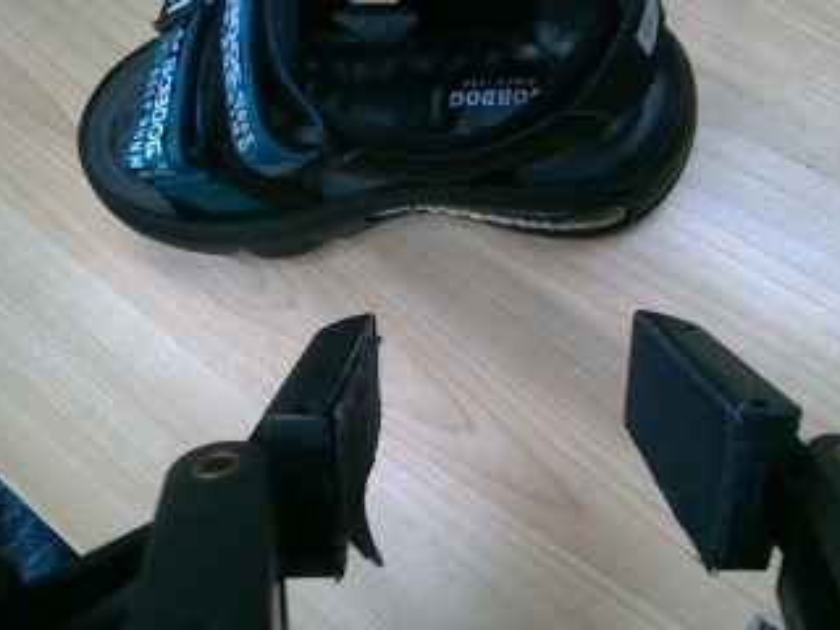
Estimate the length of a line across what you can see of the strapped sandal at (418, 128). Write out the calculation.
Actual size ≈ 18.7 cm
Edges: (80, 128), (694, 128)
Size in the image = 694 - 80 = 614 px
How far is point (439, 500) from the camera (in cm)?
18.4
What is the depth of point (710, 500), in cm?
7.6
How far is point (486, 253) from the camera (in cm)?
19.2
